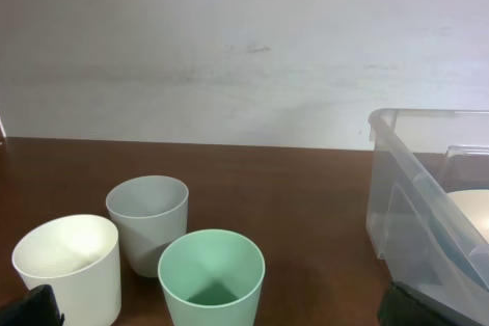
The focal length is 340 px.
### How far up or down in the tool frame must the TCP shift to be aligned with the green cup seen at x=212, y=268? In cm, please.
down 12.0 centimeters

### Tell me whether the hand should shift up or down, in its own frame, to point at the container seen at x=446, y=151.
down

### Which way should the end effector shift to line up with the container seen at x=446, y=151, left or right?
right

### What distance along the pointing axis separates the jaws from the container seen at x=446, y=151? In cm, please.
27.9 centimeters

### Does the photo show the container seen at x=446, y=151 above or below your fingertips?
above

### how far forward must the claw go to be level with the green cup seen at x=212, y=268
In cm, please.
15.5 centimeters

